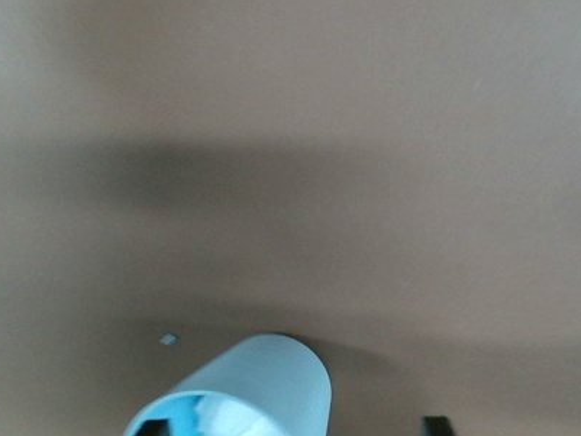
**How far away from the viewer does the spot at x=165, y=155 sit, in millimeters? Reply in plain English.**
I'd estimate 274 mm.

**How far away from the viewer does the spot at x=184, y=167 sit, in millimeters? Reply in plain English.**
I'd estimate 273 mm.

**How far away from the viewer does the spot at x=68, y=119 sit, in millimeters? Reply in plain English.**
I'd estimate 285 mm.

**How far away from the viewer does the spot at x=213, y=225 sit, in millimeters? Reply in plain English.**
I'd estimate 274 mm.

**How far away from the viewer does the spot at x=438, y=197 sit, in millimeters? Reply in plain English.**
I'd estimate 243 mm.

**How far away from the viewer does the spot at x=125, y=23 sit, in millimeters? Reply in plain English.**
I'd estimate 268 mm.

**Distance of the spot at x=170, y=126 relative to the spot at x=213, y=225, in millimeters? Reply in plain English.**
Estimated: 51 mm.

